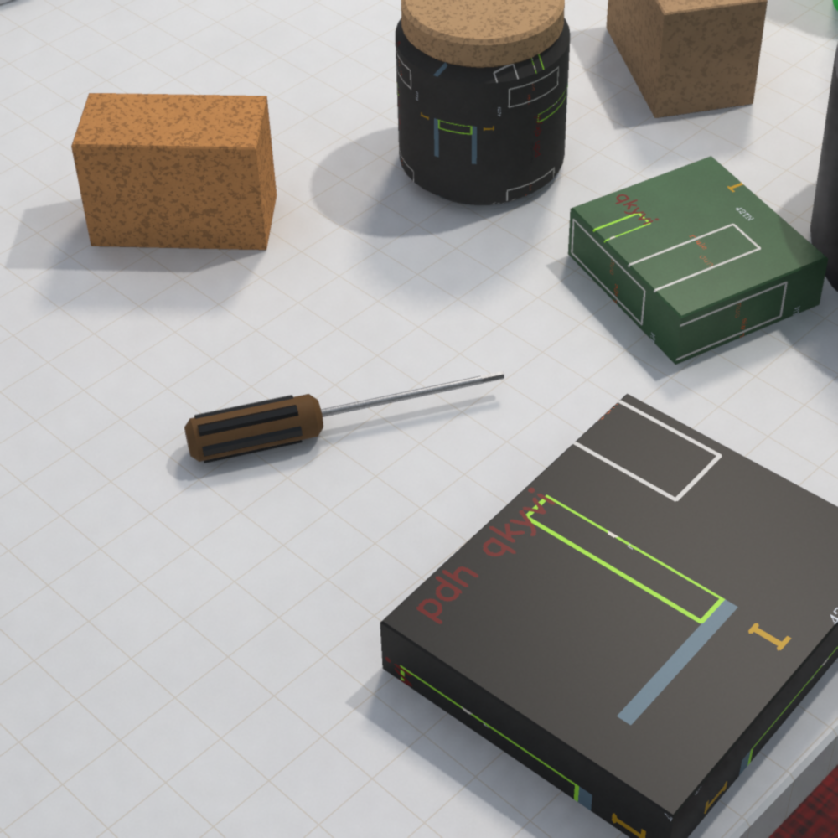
**How far would I have to move to get from the jar at pixel (482, 96) to the spot at pixel (496, 202) in a straight line (cm)? Format: JSON**
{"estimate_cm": 6.2}

**distance camera the box at pixel (176, 170)
[cm] Format: JSON**
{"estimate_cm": 79.0}

**Is the spot at pixel (454, 110) nearer the camera than the spot at pixel (757, 746), or is it the reverse? Format: JSON**
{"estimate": "spot at pixel (757, 746)"}

**In this picture, how far from the camera is the spot at pixel (781, 654) (cm)? Format: JSON**
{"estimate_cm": 61.2}

